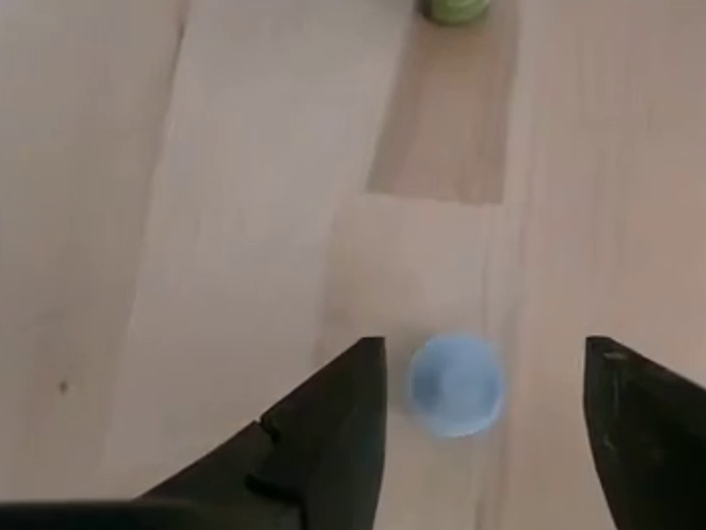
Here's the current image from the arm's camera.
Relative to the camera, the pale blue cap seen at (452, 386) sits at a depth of 13.5 cm.
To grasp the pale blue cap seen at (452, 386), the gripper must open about 2.0 cm.
